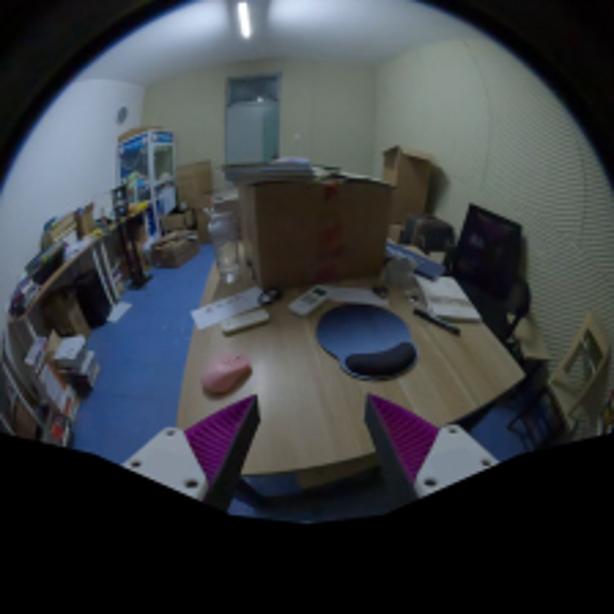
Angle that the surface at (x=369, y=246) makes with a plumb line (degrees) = 1
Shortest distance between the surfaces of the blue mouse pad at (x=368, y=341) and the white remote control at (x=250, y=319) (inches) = 4.8
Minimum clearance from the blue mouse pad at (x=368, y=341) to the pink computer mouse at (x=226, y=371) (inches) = 6.4
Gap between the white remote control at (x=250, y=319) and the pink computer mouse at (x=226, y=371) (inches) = 3.7
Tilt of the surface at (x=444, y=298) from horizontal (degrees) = 0
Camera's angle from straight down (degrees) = 55
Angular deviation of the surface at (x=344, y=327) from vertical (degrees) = 89
